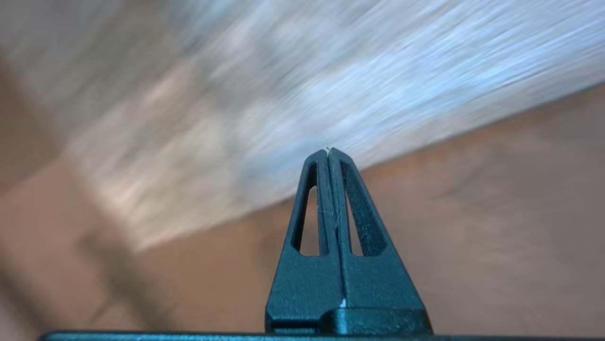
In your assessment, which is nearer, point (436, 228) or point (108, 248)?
point (436, 228)

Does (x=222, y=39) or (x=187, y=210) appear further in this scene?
(x=187, y=210)

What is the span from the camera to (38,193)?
0.570 meters

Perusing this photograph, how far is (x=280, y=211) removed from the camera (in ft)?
1.299

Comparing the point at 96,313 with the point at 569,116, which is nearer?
the point at 569,116

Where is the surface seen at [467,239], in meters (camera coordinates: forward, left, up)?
(0.327, -0.176, -0.071)

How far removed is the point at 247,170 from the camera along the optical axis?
378 mm

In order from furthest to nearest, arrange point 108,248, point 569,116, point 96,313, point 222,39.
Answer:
point 96,313, point 108,248, point 222,39, point 569,116

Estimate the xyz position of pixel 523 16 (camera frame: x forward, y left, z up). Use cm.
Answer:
(23.2, -16.9, 12.1)

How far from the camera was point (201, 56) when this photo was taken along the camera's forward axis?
13.25 inches

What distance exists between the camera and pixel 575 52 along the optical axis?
230 millimetres

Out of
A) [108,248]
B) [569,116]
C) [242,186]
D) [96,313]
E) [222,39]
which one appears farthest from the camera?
[96,313]

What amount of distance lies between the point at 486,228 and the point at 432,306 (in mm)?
127

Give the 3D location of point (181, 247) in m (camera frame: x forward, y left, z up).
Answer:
(0.495, 0.199, -0.121)

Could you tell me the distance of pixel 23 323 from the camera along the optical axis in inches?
25.48

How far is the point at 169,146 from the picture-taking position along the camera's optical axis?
0.404 m

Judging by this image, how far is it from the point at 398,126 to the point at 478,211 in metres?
0.123

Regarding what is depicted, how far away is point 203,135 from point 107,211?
0.279m

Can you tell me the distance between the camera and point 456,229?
32.7 centimetres

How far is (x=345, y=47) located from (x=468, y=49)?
0.342 feet

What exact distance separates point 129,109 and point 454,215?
0.421 m

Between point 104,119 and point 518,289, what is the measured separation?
563 millimetres

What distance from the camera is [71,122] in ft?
1.494
